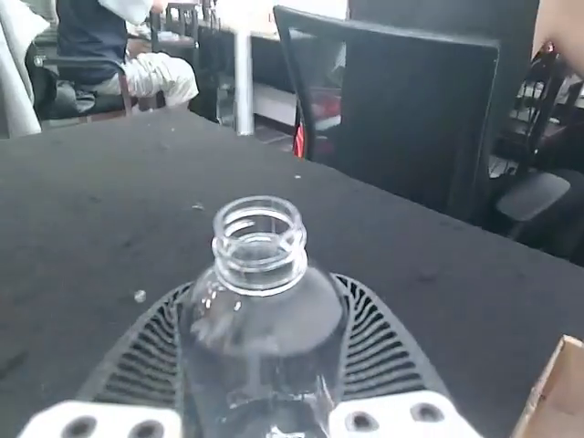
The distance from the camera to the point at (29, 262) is 36 centimeters.
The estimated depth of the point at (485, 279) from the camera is 36 centimeters.
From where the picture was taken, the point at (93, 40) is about 149 centimeters away.
